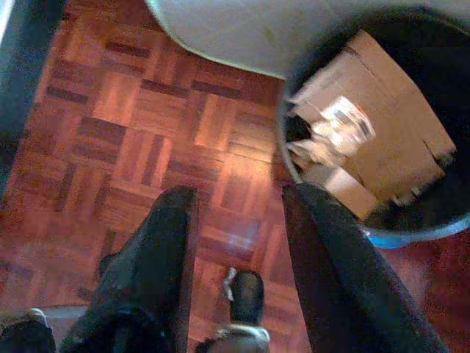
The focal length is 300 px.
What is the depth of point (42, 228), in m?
0.73
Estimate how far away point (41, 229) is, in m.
0.73
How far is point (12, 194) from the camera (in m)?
0.75
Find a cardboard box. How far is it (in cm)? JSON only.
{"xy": [335, 179], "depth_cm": 42.8}
